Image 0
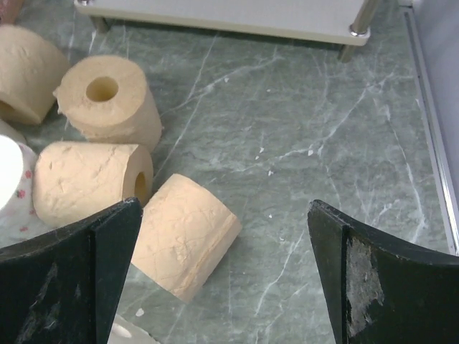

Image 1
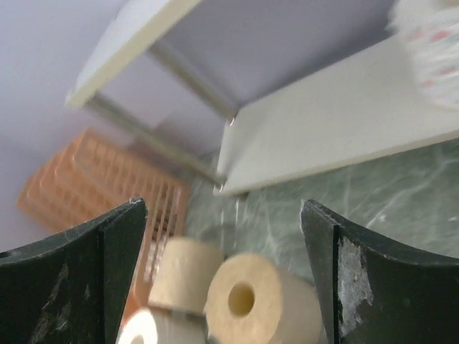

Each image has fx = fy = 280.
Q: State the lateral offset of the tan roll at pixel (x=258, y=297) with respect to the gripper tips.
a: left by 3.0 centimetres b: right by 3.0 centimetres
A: b: right by 3.0 centimetres
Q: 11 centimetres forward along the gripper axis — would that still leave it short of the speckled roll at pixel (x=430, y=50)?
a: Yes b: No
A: a: Yes
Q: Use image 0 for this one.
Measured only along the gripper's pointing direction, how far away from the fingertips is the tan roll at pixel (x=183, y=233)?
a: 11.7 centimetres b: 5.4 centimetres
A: b: 5.4 centimetres
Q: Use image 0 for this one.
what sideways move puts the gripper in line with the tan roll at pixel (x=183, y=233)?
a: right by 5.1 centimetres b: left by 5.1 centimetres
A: b: left by 5.1 centimetres
